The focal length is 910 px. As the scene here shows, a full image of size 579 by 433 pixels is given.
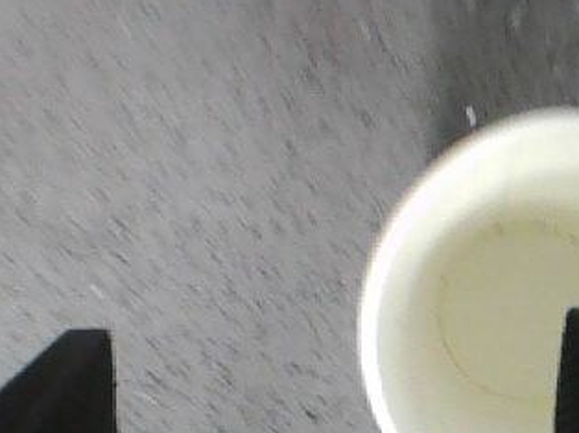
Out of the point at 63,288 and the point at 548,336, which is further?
the point at 63,288

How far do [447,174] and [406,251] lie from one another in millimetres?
21

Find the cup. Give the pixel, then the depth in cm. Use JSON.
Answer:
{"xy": [500, 299], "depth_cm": 27.1}

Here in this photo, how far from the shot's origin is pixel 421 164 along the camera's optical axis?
31.5 cm

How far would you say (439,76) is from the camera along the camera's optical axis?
1.047ft

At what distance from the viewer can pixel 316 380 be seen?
315 mm

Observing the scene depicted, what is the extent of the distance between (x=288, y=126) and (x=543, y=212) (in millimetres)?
105

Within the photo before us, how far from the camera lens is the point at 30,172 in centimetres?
33.5

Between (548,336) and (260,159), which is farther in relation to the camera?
(260,159)

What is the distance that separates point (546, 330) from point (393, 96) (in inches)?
3.85

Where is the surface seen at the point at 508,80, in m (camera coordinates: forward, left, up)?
(0.314, -0.077, 0.048)

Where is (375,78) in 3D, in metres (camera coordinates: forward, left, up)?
(0.323, -0.031, 0.049)

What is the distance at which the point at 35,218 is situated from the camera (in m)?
0.33

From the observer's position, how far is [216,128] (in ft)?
1.08

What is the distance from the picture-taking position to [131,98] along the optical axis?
1.095ft

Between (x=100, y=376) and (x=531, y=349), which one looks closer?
(x=100, y=376)

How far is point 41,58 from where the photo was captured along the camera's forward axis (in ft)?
1.11
